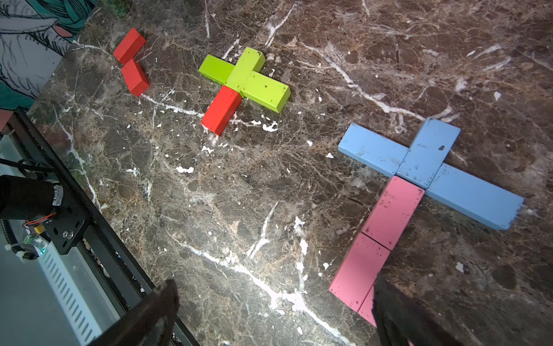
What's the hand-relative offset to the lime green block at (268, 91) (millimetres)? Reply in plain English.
9 mm left, 69 mm up and 205 mm forward in the gripper frame.
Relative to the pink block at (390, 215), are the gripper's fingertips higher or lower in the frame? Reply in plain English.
In the frame, the gripper's fingertips appear lower than the pink block at (390, 215).
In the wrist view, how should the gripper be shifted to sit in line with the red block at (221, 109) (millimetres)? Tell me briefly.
Shift 73 mm left and 47 mm up.
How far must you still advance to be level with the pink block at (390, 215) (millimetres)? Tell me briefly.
Estimated 87 mm.
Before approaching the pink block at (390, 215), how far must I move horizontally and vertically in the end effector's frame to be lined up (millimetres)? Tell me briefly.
It's 109 mm right and 23 mm down.
